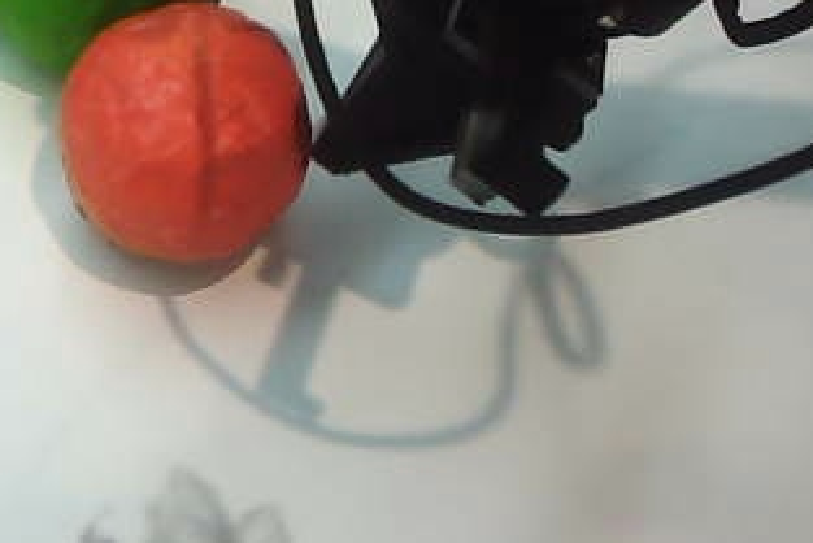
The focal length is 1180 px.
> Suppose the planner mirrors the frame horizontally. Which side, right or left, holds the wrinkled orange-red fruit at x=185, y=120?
right
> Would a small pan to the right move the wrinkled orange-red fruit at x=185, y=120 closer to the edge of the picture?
yes
